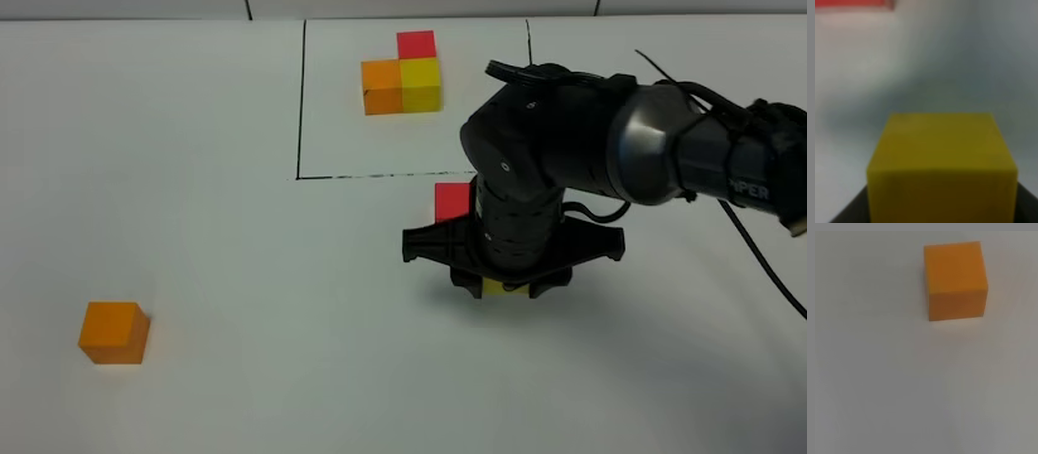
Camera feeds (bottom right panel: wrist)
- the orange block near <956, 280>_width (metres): 0.05
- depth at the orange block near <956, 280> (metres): 0.33
